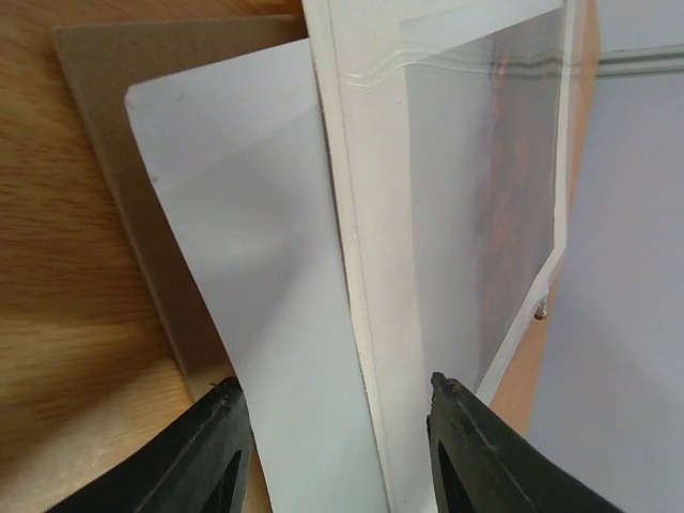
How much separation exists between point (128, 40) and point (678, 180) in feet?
2.290

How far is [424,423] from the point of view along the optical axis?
0.238 m

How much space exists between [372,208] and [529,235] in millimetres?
271

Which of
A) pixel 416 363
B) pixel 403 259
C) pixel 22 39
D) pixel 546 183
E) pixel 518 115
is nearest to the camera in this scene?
pixel 22 39

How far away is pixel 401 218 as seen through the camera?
0.175 meters

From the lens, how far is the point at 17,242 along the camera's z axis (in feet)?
0.236

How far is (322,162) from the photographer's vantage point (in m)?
0.129

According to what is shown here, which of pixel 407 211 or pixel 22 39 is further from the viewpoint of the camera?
pixel 407 211

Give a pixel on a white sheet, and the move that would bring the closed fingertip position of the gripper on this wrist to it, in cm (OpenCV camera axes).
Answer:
(245,266), offset (-2.5, -3.0, 1.5)

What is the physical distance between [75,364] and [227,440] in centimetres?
3.5

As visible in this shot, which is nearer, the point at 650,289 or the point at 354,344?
the point at 354,344

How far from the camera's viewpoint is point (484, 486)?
6.2 centimetres

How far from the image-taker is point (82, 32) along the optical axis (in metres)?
0.074

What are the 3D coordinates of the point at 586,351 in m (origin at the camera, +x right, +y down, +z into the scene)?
(0.365, 0.144, 0.611)

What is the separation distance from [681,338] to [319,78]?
65.4 centimetres

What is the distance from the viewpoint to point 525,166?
0.326 m

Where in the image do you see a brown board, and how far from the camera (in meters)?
[107, 107], 0.079 meters

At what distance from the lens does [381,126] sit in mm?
150

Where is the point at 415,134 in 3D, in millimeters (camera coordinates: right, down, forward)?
(32, -49, 172)
